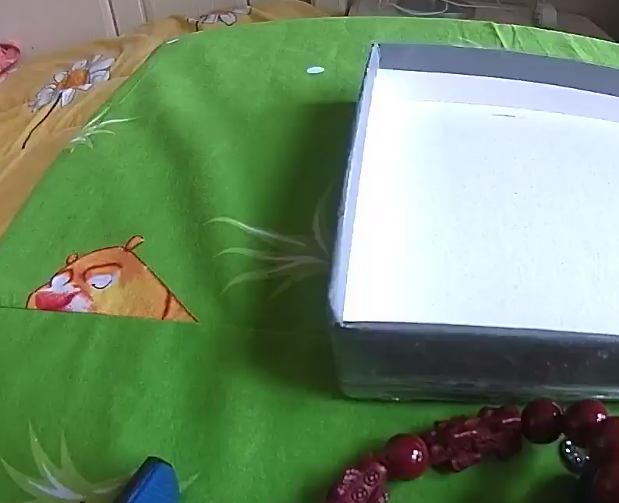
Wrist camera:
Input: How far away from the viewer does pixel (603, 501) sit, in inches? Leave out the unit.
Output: 2.9
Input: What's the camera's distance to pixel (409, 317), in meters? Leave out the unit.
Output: 0.135
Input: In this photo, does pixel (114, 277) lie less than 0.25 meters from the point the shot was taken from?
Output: yes
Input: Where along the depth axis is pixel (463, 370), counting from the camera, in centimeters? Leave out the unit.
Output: 10.3
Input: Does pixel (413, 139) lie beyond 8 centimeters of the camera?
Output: yes
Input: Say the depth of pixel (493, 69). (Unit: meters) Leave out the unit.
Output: 0.215
